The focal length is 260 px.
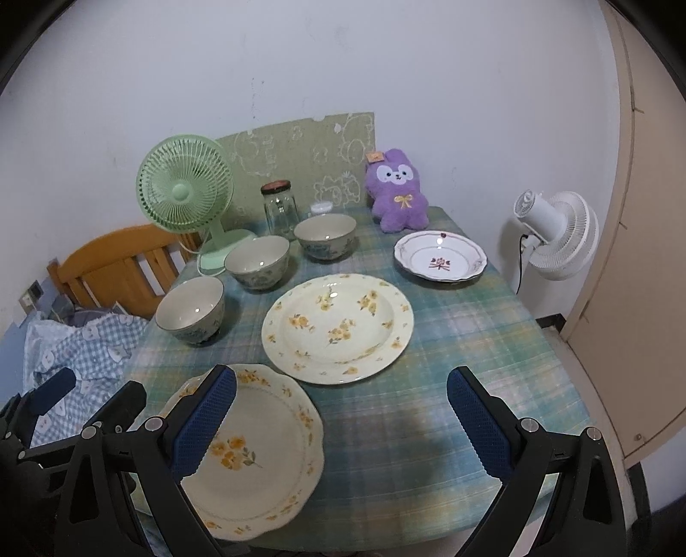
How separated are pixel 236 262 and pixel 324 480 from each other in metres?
0.398

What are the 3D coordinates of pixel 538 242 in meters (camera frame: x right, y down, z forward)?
(0.580, -0.148, 0.610)

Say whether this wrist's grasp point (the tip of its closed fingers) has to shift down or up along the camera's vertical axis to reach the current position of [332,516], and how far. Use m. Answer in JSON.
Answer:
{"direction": "down", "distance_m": 0.179}

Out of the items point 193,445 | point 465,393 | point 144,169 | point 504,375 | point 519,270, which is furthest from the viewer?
point 519,270

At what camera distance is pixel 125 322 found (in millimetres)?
752

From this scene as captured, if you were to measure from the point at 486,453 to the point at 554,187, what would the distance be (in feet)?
3.368

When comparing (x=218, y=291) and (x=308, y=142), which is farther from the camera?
(x=308, y=142)

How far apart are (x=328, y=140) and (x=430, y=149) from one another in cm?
27.6

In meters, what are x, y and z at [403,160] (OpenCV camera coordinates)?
(0.155, -0.332, 0.592)

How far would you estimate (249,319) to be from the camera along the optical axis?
1.391ft

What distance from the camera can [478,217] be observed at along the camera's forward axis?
0.744 meters

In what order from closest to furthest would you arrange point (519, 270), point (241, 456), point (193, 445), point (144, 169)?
point (193, 445)
point (241, 456)
point (144, 169)
point (519, 270)

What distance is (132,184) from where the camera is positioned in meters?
0.578

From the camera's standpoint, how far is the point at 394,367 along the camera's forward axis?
322mm

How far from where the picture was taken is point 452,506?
0.578 feet

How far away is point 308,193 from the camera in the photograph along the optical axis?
2.245 ft

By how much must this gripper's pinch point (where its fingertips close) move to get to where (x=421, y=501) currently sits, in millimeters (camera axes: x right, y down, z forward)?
(76, 165, 58)

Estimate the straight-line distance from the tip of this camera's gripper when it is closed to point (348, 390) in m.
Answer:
0.193

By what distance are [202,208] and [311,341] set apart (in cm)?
34.5

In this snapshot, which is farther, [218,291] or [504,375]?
[218,291]

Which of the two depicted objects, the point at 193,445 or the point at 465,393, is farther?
the point at 465,393

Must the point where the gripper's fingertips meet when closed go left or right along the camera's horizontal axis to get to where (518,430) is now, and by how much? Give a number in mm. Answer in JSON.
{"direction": "right", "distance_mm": 55}

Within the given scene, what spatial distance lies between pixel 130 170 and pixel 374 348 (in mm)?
849

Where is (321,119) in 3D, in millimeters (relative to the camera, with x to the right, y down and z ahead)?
(-49, -436, 560)

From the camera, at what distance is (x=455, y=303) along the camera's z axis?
39.6cm

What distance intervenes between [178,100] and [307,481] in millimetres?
839

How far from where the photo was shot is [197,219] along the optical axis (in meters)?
0.470
